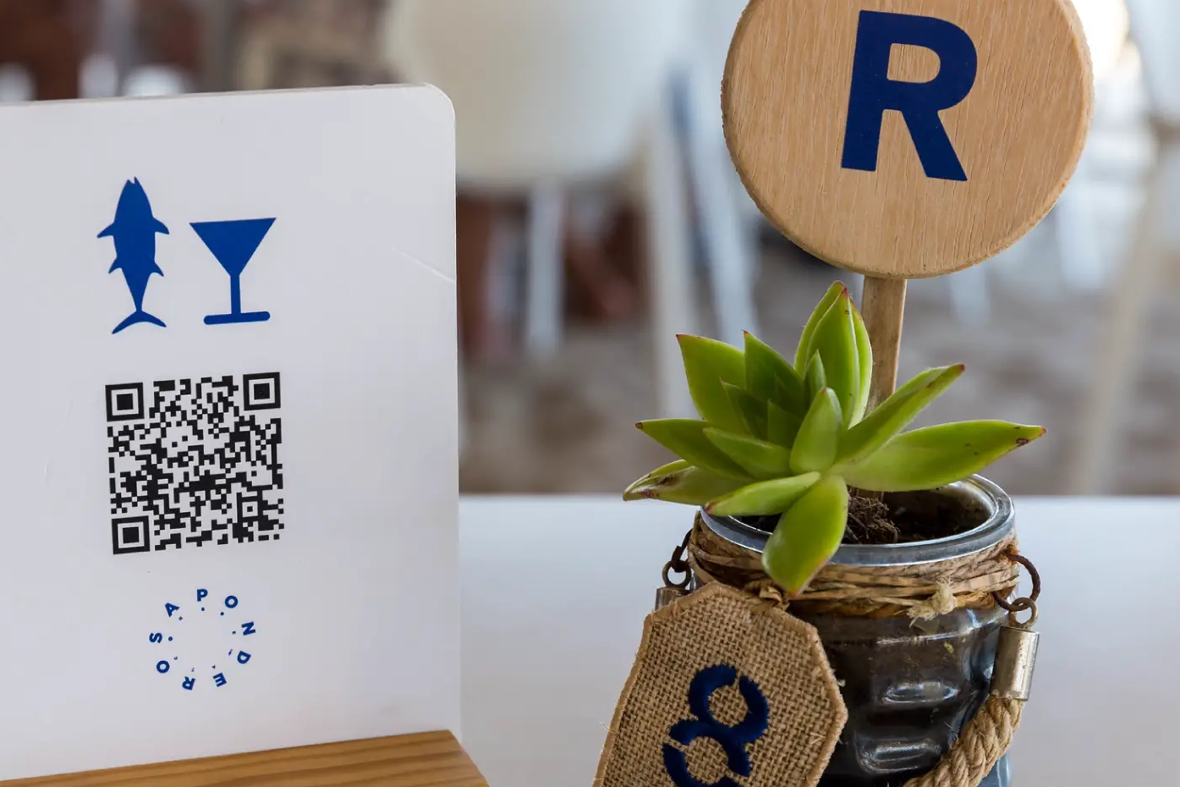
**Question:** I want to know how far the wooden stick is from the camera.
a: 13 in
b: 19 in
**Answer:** b

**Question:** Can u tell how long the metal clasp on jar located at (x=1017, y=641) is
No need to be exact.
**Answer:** 1 in

